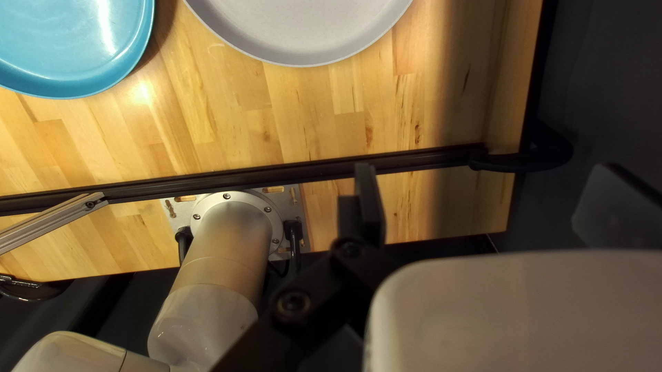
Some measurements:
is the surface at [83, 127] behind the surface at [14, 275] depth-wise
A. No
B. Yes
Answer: A.
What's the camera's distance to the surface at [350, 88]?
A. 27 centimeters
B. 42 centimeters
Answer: B.
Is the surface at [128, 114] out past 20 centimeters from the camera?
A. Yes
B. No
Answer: A.
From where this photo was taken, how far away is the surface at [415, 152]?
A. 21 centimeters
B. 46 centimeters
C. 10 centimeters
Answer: B.
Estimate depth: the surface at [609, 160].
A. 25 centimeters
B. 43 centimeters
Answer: B.
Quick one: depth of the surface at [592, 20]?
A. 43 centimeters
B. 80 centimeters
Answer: A.
